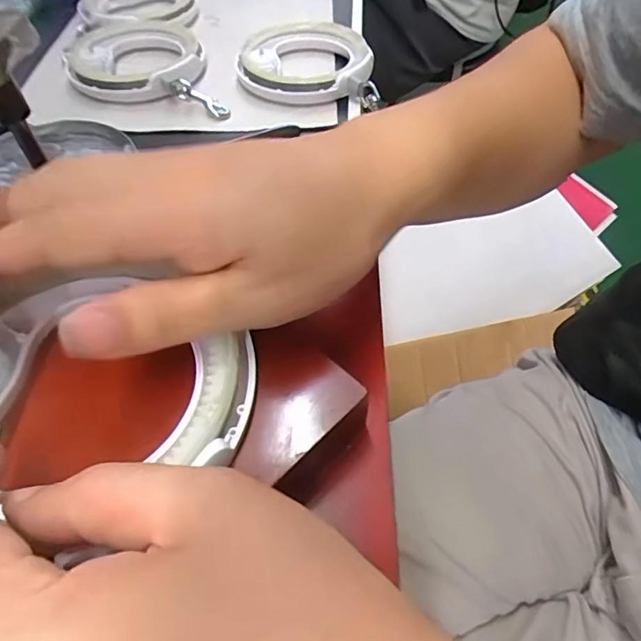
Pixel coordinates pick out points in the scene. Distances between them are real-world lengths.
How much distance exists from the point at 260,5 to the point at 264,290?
0.548 m

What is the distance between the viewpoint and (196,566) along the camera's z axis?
0.104 metres

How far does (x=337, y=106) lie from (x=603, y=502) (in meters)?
0.395

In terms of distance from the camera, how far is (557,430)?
1.248 ft

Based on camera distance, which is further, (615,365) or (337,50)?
(337,50)

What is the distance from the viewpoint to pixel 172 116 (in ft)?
1.435

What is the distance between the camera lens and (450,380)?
0.825m

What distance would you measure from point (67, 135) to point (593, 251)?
2.518ft

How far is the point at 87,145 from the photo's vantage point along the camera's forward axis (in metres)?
0.415

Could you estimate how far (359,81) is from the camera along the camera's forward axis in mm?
440

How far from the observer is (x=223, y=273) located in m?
0.166

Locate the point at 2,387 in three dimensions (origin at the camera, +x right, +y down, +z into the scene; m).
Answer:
(-0.122, 0.026, 0.186)

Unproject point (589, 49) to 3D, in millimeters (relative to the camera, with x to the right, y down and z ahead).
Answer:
(150, -151, 269)

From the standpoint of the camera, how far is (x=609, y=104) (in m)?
0.273

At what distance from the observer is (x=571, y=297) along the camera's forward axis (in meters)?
0.819

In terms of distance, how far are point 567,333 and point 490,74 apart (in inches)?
9.29

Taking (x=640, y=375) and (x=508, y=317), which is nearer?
(x=640, y=375)

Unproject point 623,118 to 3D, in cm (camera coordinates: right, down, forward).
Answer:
(17.2, -11.5, 27.5)

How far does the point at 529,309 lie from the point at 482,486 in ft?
1.726

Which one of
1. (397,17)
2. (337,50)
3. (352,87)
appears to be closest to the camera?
(352,87)

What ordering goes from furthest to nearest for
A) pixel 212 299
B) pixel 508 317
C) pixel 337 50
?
pixel 508 317, pixel 337 50, pixel 212 299

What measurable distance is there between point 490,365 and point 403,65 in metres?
0.643

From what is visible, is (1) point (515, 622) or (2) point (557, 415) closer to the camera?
(1) point (515, 622)
